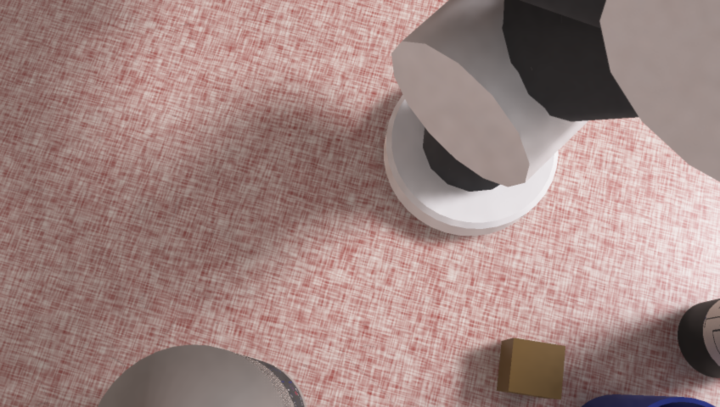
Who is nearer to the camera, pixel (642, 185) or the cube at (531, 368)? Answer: The cube at (531, 368).
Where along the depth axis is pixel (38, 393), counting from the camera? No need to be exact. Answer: Approx. 53 cm.
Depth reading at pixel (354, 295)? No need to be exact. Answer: Approx. 56 cm.
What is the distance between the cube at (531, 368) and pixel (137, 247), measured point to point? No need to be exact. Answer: Approx. 32 cm.
